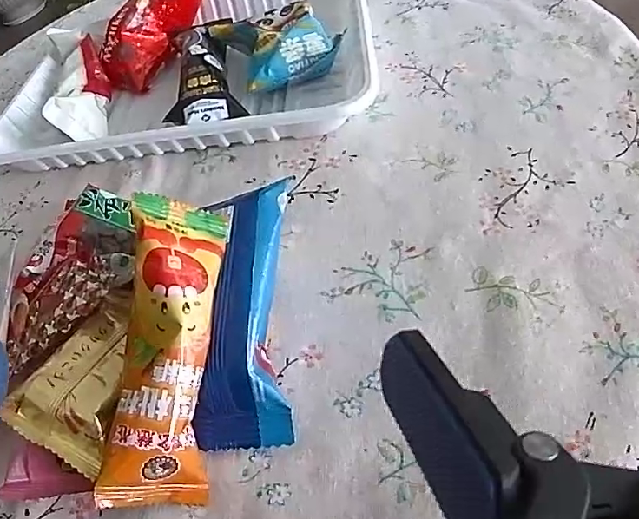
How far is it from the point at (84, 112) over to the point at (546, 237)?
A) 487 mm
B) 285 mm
B
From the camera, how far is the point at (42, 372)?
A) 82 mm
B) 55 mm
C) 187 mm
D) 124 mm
C
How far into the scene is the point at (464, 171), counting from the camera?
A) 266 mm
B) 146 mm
A
